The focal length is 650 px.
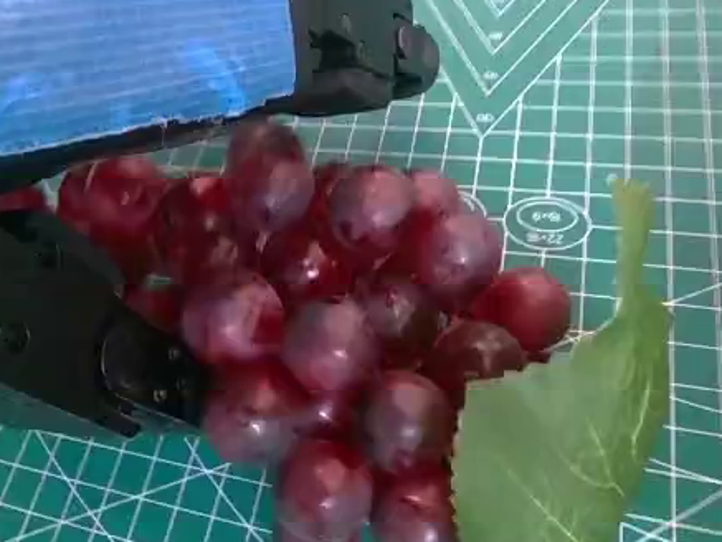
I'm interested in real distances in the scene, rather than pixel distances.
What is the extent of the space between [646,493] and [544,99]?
115 millimetres

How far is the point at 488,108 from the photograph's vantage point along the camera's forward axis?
20.2cm

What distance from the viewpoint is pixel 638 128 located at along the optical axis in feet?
0.62

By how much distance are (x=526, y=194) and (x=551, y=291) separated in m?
0.05

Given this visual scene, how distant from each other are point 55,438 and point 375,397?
0.340 ft

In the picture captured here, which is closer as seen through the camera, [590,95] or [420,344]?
[420,344]

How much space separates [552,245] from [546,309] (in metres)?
0.04

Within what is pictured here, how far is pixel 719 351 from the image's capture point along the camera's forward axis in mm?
155

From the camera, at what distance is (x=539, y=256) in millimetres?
174

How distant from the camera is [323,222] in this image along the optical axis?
131mm

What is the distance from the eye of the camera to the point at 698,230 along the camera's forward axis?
0.561 ft

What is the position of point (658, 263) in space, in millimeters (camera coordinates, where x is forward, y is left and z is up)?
(168, -74, 2)

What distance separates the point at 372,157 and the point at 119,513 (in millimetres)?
121

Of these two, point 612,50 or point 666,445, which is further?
point 612,50

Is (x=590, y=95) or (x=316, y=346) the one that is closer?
(x=316, y=346)

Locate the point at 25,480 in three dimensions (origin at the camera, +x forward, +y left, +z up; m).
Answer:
(0.165, 0.088, -0.055)

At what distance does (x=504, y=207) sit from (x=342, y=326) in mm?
84

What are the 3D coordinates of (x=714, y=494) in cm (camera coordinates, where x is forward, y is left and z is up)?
(14.0, -7.2, -4.5)

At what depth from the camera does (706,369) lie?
0.503 feet

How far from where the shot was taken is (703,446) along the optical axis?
14.5 centimetres

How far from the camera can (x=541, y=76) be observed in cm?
20.6
